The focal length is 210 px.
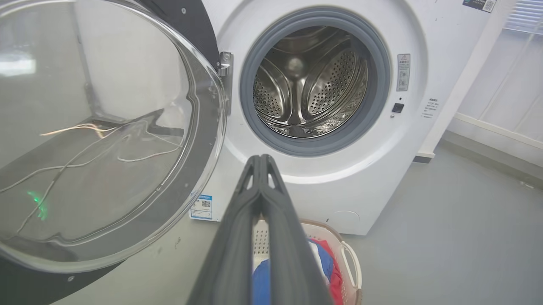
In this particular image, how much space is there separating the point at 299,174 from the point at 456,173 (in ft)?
3.96

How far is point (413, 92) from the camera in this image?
46.8 centimetres

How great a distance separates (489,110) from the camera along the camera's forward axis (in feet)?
4.71

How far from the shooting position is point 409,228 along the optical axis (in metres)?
0.80

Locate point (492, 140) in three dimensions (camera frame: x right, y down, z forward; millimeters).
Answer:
(1674, -44, 1477)

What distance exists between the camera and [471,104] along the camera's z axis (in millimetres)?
1499

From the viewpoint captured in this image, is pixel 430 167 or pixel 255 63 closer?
pixel 255 63

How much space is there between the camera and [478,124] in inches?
59.27

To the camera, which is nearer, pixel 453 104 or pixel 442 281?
pixel 442 281

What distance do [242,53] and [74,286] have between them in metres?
0.47

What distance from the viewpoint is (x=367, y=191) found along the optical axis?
1.986ft

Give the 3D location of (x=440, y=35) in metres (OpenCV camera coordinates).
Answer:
(0.336, -0.218, 0.391)

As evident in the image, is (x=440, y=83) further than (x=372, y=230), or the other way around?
(x=372, y=230)

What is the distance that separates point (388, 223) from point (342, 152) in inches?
18.78

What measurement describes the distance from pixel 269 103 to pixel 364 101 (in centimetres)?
44.2

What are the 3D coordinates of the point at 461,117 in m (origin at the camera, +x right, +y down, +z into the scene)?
(1.504, -0.225, 1.569)

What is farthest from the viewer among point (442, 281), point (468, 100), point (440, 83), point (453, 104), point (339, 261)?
point (468, 100)

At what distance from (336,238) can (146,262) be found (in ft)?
1.75

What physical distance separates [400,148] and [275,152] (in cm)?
31.8

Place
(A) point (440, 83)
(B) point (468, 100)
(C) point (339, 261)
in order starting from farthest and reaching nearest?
(B) point (468, 100), (C) point (339, 261), (A) point (440, 83)

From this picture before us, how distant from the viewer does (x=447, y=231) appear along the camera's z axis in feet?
2.66

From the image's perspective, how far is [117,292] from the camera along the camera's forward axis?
0.50 meters

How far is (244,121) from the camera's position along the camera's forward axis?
51.7cm
